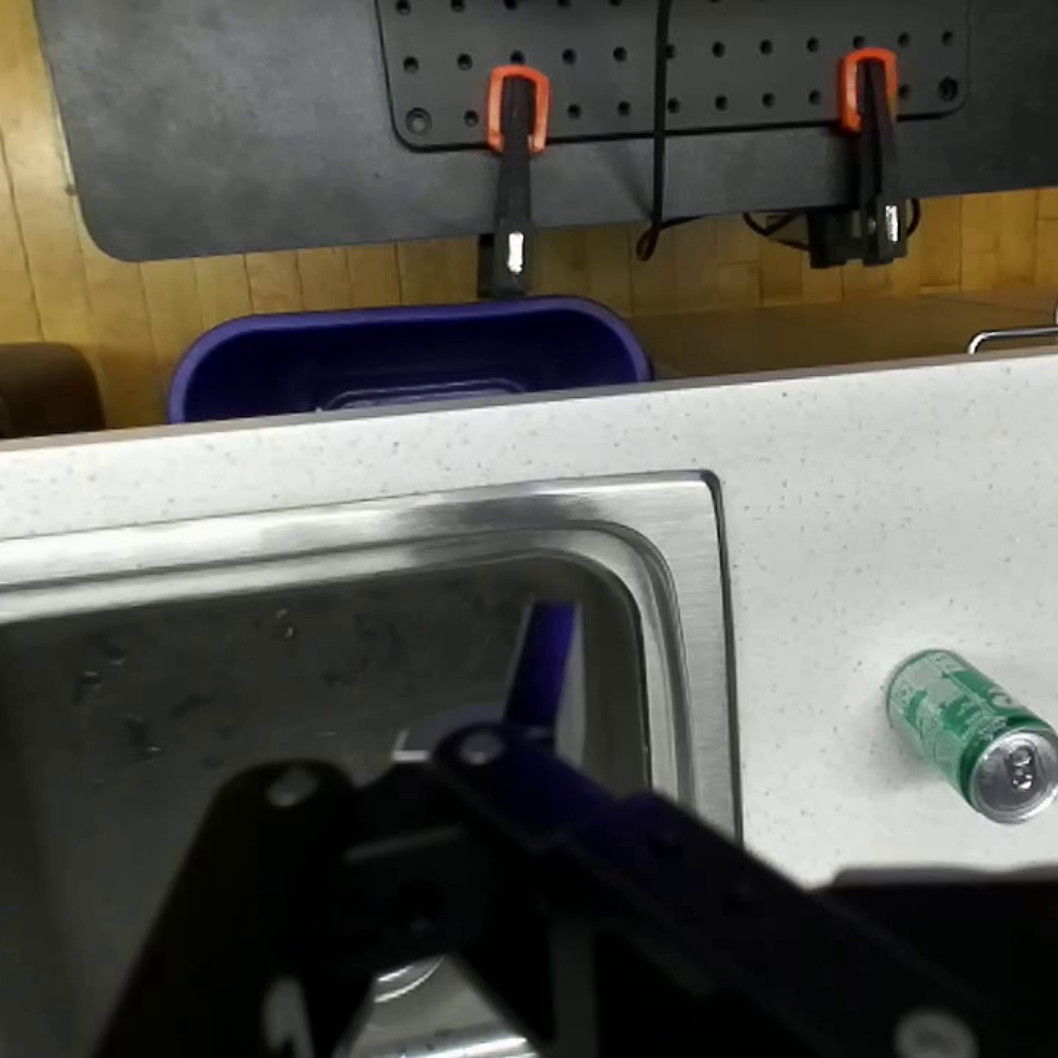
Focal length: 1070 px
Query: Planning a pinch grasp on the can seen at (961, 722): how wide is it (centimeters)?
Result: Around 5.2 centimeters.
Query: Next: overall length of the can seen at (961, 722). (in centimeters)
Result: Around 10.8 centimeters.
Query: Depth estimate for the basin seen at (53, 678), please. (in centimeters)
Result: Around 63.5 centimeters.
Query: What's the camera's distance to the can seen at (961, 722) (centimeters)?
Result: Around 54.9 centimeters.
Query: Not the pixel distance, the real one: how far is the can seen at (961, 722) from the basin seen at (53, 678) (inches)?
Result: Around 20.5 inches.
